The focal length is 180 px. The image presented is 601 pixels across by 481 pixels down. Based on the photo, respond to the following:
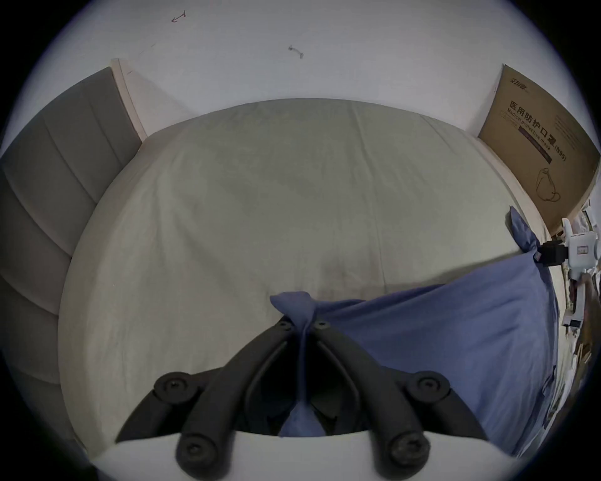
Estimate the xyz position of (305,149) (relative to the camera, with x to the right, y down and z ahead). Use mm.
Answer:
(8, -147, 261)

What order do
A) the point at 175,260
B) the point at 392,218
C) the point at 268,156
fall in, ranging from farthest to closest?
the point at 268,156 > the point at 392,218 > the point at 175,260

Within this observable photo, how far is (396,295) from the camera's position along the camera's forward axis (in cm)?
14.1

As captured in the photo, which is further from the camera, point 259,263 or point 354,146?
point 354,146

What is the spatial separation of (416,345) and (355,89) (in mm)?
684

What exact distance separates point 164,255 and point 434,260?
303mm

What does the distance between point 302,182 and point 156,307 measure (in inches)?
8.77

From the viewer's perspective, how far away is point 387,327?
0.435 ft

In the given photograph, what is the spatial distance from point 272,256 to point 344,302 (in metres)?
0.077

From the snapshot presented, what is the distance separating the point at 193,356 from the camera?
0.377 feet

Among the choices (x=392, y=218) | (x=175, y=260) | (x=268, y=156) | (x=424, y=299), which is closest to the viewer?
(x=424, y=299)

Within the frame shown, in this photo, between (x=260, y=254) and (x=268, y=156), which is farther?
(x=268, y=156)

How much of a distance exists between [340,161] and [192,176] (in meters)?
0.233

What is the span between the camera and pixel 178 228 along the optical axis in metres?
0.185

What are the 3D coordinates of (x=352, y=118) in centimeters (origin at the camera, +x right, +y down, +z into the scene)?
(12.3, -29.1, 34.6)

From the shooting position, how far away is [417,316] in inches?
5.27

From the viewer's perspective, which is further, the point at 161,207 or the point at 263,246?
the point at 161,207

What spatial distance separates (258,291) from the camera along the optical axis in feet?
0.485

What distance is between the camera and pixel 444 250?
0.537ft

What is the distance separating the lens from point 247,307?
140mm

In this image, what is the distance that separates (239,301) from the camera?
14.3 cm

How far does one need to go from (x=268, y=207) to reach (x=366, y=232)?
0.364ft

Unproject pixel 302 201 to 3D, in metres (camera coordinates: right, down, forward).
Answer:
(0.002, -0.046, 0.201)
